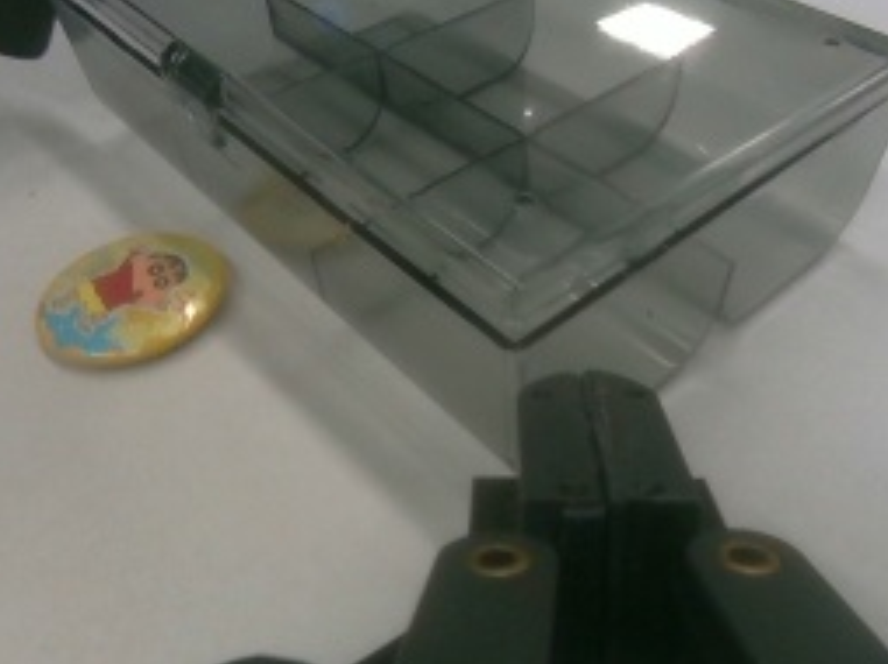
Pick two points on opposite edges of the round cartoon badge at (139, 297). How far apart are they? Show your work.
Physical span ≈ 4.3 cm
Opposite edges: (40, 331), (226, 269)
Span in pixels = √((226 − 40)² + (331 − 269)²) = 196 px
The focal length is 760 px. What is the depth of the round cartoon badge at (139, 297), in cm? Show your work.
Depth = focal length × physical span / span in pixels = 760 × 4.3 / 196 = 16.7 cm
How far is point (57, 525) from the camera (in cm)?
14.6
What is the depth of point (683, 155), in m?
0.22
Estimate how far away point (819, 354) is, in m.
0.17
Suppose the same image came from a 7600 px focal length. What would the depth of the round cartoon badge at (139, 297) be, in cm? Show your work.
Depth = focal length × physical span / span in pixels = 7600 × 4.3 / 196 = 166.7 cm
